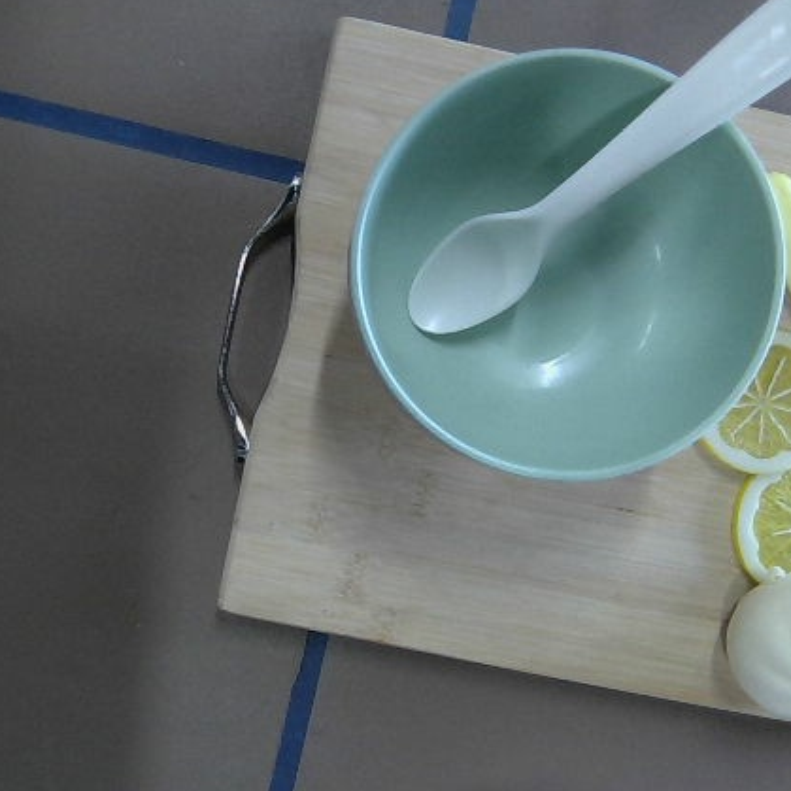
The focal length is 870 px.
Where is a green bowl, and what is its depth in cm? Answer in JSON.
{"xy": [637, 336], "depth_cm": 31.7}
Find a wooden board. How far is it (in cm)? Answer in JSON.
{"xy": [372, 533], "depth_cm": 34.8}
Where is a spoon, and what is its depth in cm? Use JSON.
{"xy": [482, 269], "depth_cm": 31.2}
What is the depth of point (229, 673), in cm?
35.8
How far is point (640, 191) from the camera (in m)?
0.305
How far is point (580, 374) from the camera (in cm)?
32.3
